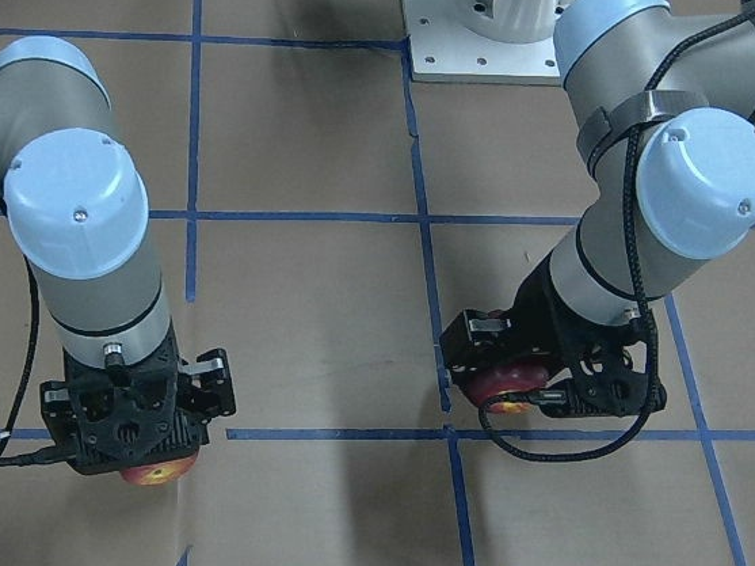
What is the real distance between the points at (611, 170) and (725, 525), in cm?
42.3
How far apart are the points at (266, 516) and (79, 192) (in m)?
0.41
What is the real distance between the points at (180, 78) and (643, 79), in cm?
58.9
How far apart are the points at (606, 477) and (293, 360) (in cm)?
30.3
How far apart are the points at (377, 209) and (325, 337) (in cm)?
16.2
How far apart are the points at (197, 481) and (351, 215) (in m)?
0.33
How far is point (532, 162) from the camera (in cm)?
103.0
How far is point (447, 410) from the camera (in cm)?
87.4
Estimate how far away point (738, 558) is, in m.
0.82
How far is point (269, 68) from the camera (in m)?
1.08
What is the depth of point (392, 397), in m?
0.89
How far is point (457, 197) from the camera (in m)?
0.99
